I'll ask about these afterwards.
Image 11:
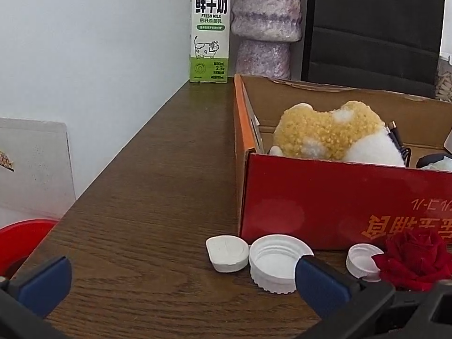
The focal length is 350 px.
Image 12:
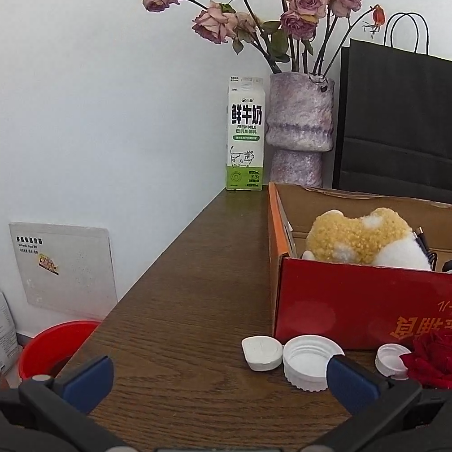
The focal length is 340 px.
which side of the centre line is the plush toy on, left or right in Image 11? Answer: Right.
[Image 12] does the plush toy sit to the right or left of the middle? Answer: Right.
